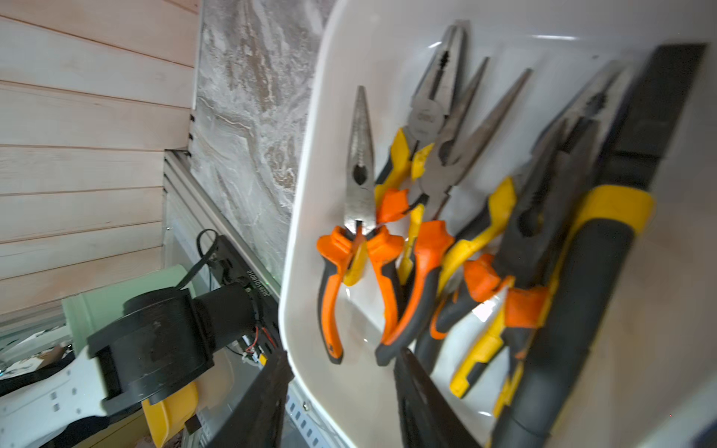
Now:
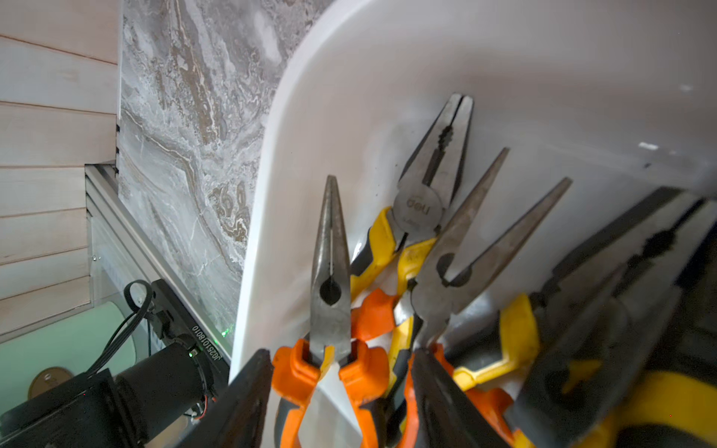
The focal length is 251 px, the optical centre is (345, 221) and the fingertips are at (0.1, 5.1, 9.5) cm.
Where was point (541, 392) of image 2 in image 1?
[514, 232]
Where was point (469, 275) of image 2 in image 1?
[460, 154]
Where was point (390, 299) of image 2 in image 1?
[404, 189]
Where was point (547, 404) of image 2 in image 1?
[518, 240]
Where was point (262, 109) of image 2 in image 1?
[309, 75]
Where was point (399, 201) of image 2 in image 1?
[412, 116]
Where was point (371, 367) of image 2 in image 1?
[390, 240]
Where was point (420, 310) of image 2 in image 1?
[426, 188]
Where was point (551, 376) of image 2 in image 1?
[521, 217]
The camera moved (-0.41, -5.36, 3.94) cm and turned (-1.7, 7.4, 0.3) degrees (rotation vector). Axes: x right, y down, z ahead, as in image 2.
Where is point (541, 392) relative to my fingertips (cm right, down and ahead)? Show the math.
Match in image 1: (514, 232)
Lens distortion: small
Corrected for the turn = (514, 232) rotated by (1.7, -7.4, -0.3) degrees = (470, 223)
Parallax in y = 223 − 392 = -169 px
Pixels from centre = 223 − 221 = 2 px
Depth = (focal length × move down − pixels from centre × move ahead) ÷ parallax = (251 × (-5.36) − 2 × 3.94) ÷ (-169) = (-1345.36 − 7.88) ÷ (-169) = -1353.24 ÷ (-169) = 8.0 cm
Right of the camera ≈ 6.3 cm
Down from the camera ≈ 5.1 cm
From the fingertips = (right, down, depth) − fingertips = (6.3, 5.1, 8.0) − (0.1, 5.1, 9.5) = (6.2, 0.0, -1.5) cm
Between the fingers? no
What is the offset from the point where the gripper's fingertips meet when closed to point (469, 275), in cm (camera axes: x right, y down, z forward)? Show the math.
Match in image 1: (460, 154)
Lens distortion: small
Corrected for the turn = (460, 154) rotated by (1.7, -7.4, -0.3) degrees = (423, 149)
Parallax in y = 149 − 275 = -126 px
Pixels from centre = 149 − 221 = -72 px
Depth = (focal length × move down − pixels from centre × move ahead) ÷ parallax = (251 × (-5.36) − (-72) × 3.94) ÷ (-126) = (-1345.36 − (-283.68)) ÷ (-126) = -1061.68 ÷ (-126) = 8.4 cm
Right of the camera = (x − centre x) × depth ÷ focal length = (469 − 345) × 8.4 ÷ 251 = 4.1 cm
Down from the camera = (y − centre y) × depth ÷ focal length = (275 − 221) × 8.4 ÷ 251 = 1.8 cm
From the fingertips = (right, down, depth) − fingertips = (4.1, 1.8, 8.4) − (0.1, 5.1, 9.5) = (4.0, -3.3, -1.1) cm
Between the fingers? no
